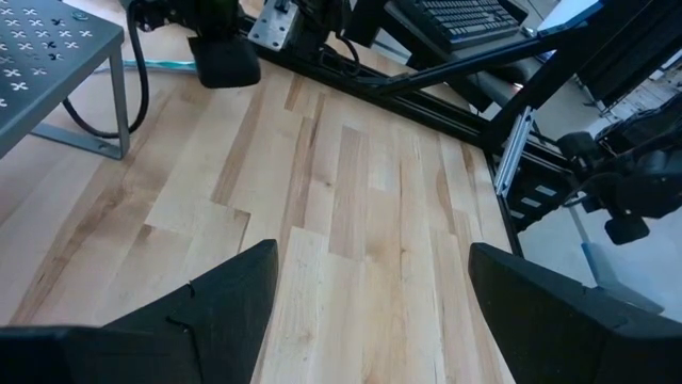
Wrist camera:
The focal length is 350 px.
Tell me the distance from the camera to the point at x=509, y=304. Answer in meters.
0.086
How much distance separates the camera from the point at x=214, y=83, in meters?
0.349
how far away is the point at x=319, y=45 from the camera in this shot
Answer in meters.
0.522
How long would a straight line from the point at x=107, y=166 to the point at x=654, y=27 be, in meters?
4.514
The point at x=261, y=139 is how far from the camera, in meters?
0.424
